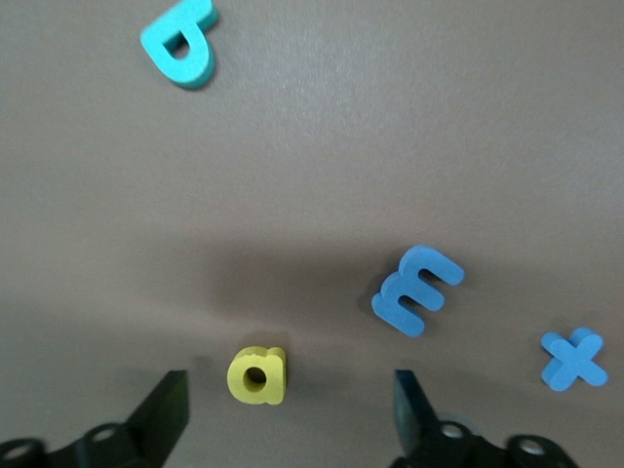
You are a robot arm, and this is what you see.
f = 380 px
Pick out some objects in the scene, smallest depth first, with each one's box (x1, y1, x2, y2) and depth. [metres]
turquoise letter: [140, 0, 217, 88], 0.143 m
blue plus sign: [541, 328, 608, 391], 0.161 m
yellow letter a: [227, 346, 286, 405], 0.175 m

